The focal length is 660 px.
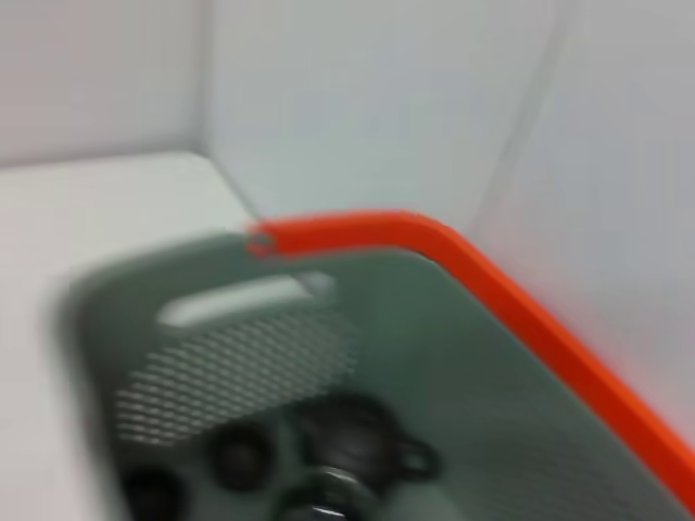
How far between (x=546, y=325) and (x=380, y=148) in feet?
0.621

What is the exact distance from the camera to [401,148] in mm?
472

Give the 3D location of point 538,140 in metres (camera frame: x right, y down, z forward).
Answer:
(0.103, -0.069, 0.372)

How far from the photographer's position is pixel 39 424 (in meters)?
0.467

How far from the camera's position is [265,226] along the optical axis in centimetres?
38.5

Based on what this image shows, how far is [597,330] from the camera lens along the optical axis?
0.373m

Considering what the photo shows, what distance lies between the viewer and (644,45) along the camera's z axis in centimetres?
30.7

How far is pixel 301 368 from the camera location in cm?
48.1

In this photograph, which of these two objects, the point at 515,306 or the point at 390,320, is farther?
the point at 390,320

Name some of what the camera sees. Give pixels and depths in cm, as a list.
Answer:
- orange handle [456,261]: 42.0 cm
- bin [270,358]: 45.5 cm

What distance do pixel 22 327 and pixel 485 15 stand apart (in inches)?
16.32

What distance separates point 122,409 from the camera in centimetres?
40.3

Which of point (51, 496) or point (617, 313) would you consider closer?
point (617, 313)

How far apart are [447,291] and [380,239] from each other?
5.6cm

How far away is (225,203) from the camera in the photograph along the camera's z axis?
69.9cm

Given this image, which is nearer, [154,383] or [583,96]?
[583,96]

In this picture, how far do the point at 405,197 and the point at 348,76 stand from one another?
104 millimetres

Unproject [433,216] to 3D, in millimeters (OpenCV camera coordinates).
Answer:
(56, -33, 462)
